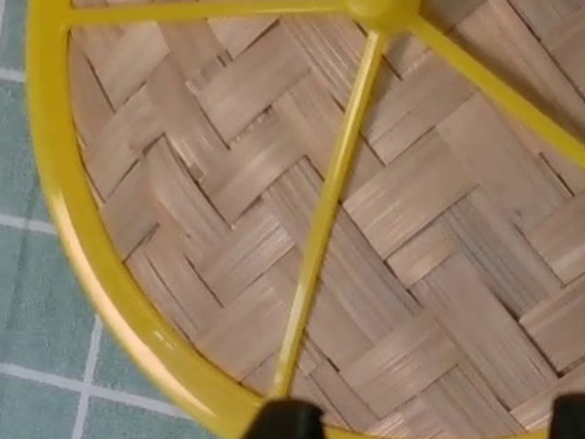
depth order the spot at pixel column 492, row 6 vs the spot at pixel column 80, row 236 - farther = The spot at pixel column 80, row 236
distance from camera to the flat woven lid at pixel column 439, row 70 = 0.27 meters
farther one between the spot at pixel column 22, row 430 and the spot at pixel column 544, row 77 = The spot at pixel column 22, row 430
